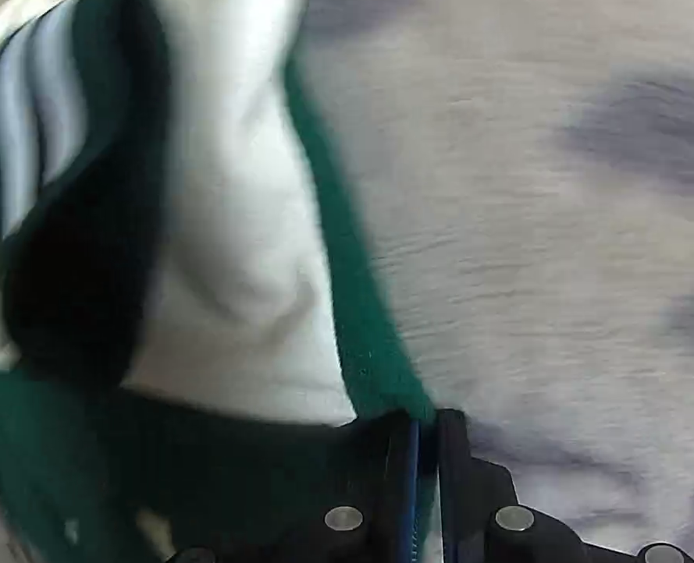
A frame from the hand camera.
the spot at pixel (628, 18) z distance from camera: 80mm
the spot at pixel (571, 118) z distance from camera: 93mm
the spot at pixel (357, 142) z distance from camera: 120mm
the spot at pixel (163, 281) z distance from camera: 120mm
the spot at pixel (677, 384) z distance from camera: 93mm
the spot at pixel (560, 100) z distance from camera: 94mm
